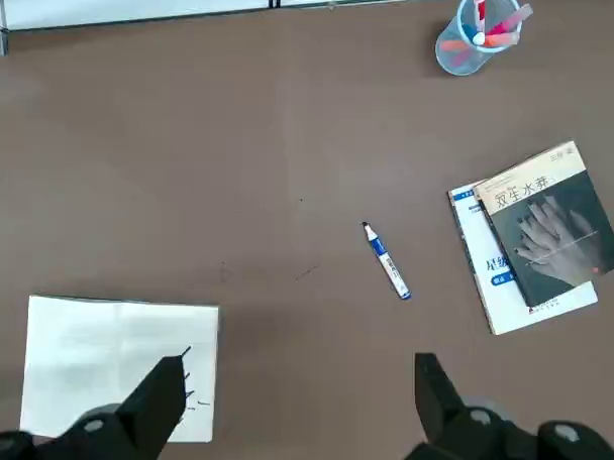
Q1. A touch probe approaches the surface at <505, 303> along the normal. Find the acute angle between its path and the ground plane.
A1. Approx. 89 deg.

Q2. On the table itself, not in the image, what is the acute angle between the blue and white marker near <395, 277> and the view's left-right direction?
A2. Approx. 61 deg.

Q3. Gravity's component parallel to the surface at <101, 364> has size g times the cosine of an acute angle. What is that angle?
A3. Approx. 89 deg.

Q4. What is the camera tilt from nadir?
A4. Approx. 2 deg.

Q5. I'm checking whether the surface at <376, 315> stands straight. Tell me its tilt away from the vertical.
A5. Approx. 90 deg.

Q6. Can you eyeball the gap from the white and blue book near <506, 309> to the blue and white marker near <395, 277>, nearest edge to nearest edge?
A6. Approx. 104 mm.

